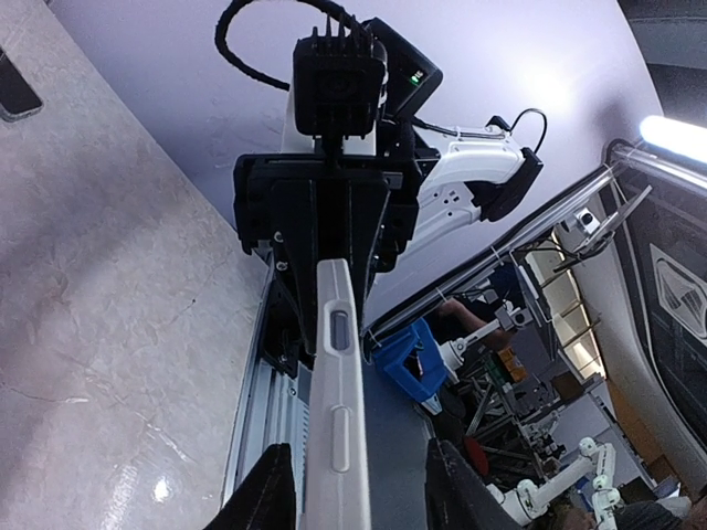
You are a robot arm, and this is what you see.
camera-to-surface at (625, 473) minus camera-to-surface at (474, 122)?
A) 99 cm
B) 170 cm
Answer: B) 170 cm
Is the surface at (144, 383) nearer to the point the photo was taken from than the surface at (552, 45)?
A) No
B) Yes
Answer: B) Yes
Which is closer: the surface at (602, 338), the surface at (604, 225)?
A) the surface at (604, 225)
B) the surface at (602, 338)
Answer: A) the surface at (604, 225)
